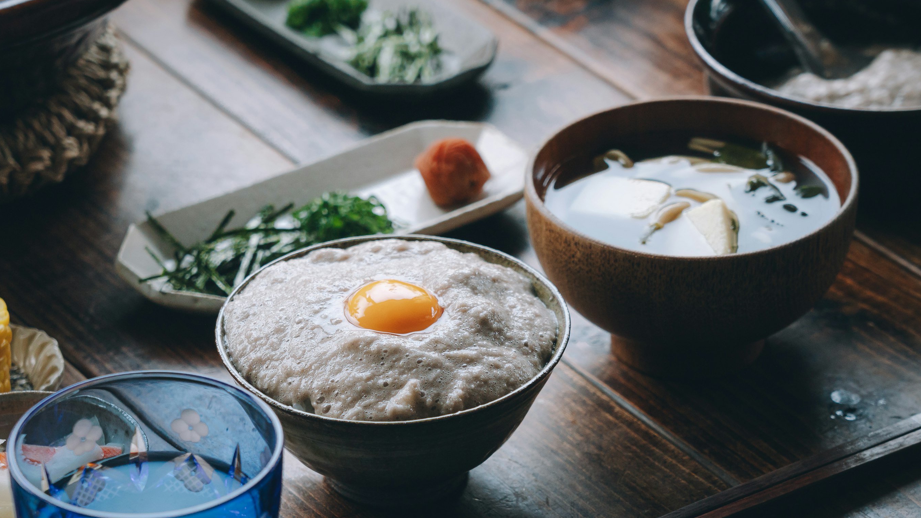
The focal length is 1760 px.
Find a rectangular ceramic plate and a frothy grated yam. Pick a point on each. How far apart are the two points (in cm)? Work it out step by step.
Rectangular ceramic plate: at (341, 176), depth ≈ 76.1 cm
Frothy grated yam: at (388, 365), depth ≈ 54.5 cm
Gap in the image plane ≈ 8.1 cm
Depth gap = 76.1 - 54.5 = 21.6 cm
Straight-line distance = sqrt(gap in the image plane^2 + depth gap^2) = sqrt(8.1^2 + 21.6^2) = 23.1 cm
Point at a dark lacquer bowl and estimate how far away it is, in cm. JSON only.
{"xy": [901, 13], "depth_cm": 80.5}
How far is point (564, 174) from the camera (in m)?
0.663
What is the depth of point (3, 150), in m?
0.720
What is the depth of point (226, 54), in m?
0.886
